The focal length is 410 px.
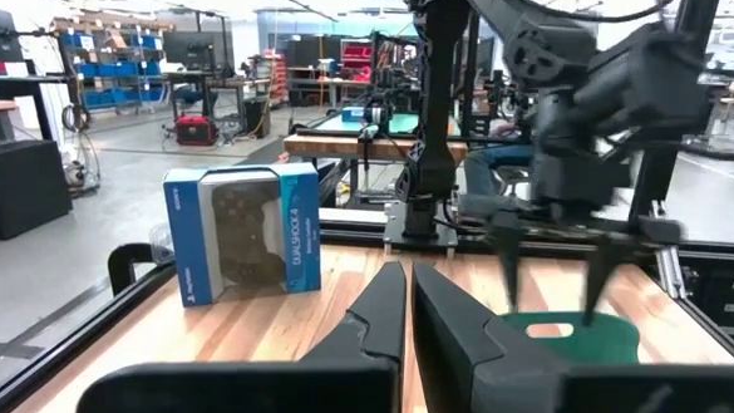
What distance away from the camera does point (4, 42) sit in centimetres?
315.6

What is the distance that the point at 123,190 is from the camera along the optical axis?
10.821ft

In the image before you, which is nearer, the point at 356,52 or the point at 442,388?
the point at 442,388

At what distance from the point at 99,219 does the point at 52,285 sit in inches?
34.19

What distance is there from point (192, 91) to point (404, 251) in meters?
4.904

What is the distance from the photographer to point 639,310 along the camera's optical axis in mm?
518

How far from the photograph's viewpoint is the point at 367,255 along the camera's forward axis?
2.151 feet

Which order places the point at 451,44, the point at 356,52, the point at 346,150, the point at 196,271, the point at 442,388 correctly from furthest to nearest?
the point at 356,52 > the point at 346,150 > the point at 451,44 > the point at 196,271 > the point at 442,388

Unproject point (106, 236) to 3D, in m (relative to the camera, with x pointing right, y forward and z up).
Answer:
(-1.576, 2.485, -0.183)

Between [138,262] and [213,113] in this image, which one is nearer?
[138,262]

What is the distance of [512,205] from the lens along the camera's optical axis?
14.26 inches

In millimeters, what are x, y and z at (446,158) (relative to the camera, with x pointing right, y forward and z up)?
(121, 619, 73)

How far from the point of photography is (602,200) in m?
0.328

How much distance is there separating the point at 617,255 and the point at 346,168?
203.8 centimetres

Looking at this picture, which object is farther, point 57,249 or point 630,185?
point 57,249

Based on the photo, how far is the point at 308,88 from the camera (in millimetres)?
4802

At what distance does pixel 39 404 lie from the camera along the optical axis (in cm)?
37.1

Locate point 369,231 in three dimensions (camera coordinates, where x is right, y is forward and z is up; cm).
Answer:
(0.5, 71.7, -4.4)

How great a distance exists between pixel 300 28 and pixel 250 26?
22.54 inches

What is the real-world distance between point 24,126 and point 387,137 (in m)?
3.481

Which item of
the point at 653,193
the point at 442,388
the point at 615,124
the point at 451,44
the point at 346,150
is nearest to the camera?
the point at 442,388

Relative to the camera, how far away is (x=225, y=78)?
4.738 m

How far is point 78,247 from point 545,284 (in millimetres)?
2596
